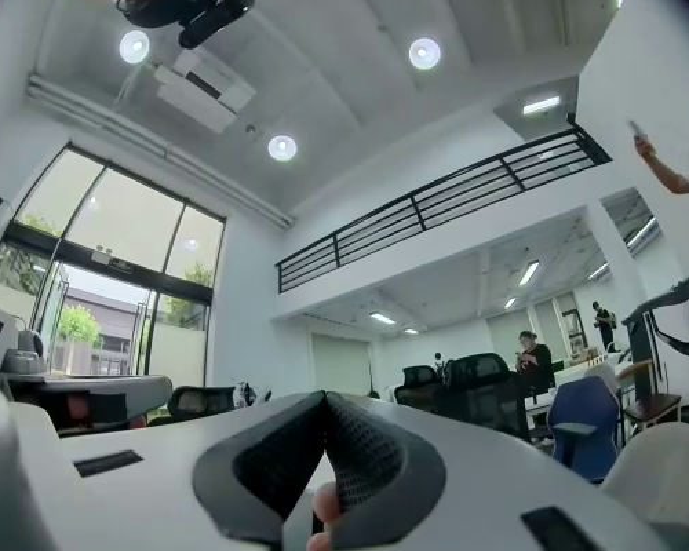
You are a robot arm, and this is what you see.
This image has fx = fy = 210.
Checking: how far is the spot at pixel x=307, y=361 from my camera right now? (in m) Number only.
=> 4.229
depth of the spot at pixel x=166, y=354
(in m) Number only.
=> 2.249
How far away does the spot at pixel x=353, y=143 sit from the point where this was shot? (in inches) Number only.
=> 161.3
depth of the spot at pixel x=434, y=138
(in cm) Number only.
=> 330.5
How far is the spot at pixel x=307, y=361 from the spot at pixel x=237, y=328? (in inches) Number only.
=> 70.4
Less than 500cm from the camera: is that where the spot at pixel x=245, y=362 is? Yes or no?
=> Yes.
